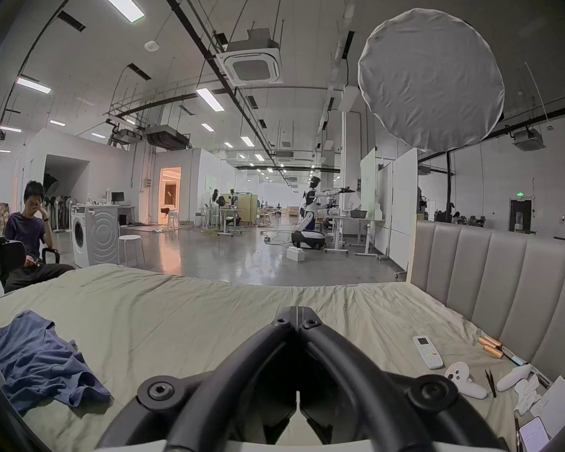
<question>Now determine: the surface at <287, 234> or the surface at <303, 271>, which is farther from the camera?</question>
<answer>the surface at <287, 234></answer>
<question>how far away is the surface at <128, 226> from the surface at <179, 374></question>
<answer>7.48 metres</answer>
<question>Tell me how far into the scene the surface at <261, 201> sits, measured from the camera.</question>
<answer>7.20 metres</answer>
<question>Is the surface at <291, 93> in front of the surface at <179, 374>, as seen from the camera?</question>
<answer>no</answer>
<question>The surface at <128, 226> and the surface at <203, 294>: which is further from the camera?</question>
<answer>the surface at <128, 226></answer>
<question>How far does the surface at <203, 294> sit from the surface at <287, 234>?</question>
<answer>4.77 metres</answer>
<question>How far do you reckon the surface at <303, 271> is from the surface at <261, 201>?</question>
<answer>4.86 metres</answer>
